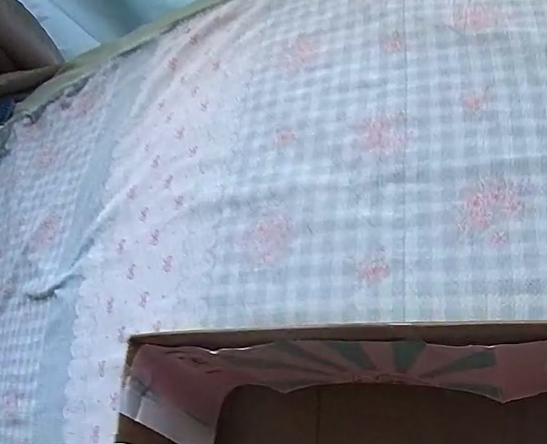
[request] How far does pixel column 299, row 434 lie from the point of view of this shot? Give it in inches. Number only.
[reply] 12.4
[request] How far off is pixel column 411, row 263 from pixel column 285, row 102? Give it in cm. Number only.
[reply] 21.7
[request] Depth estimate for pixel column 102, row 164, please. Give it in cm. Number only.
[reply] 59.4
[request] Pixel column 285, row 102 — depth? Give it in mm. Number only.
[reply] 475
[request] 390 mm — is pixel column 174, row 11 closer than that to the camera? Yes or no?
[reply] no
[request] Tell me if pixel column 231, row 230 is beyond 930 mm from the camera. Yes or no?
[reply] no
